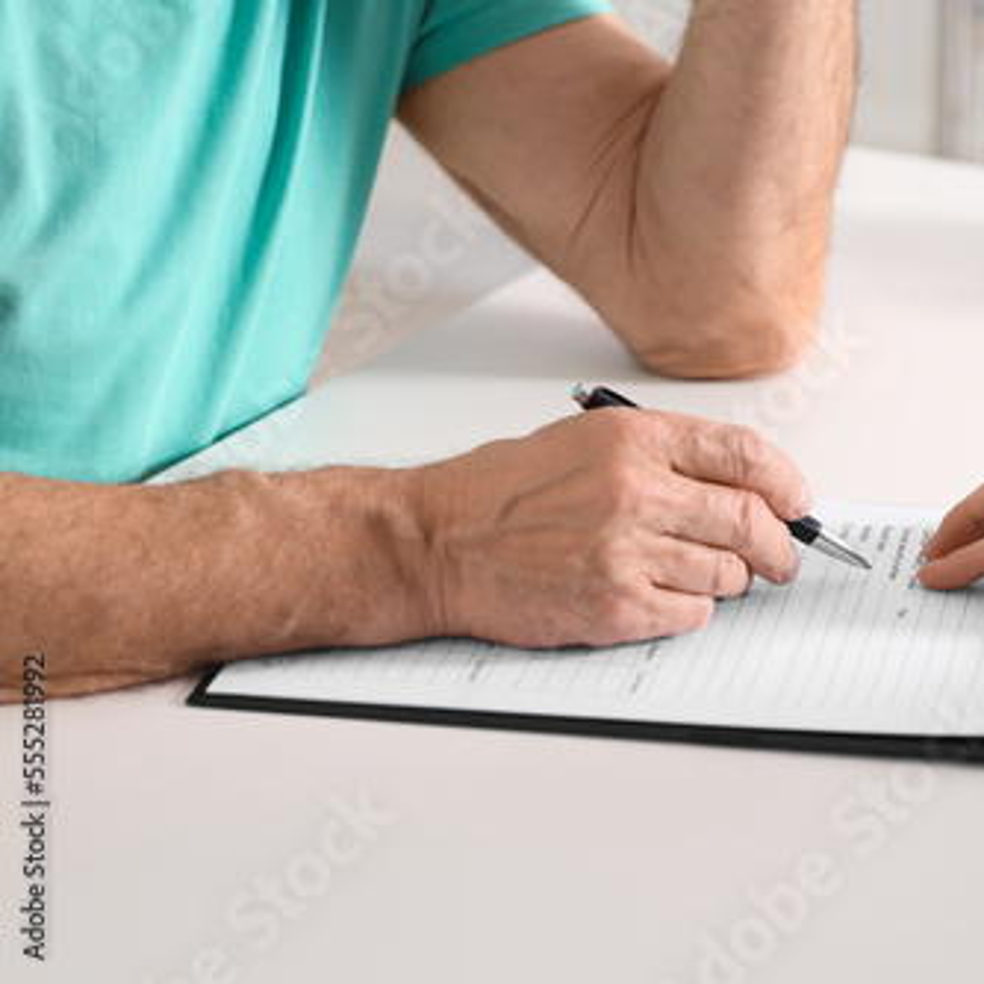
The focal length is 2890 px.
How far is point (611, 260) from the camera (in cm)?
124.6
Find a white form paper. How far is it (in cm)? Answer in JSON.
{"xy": [740, 658], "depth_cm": 96.3}
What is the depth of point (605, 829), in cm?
89.4
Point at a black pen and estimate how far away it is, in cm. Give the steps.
Pixel: (793, 525)
Endpoints: (578, 384), (867, 570)
Size in the image = √((867 − 578)² + (570 − 384)²) = 344 px
Physical size ≈ 12.1 cm
Depth = focal length × physical size ÷ size in the image = 2890 × 12.1 ÷ 344 = 101.7 cm
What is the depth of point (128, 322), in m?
1.12
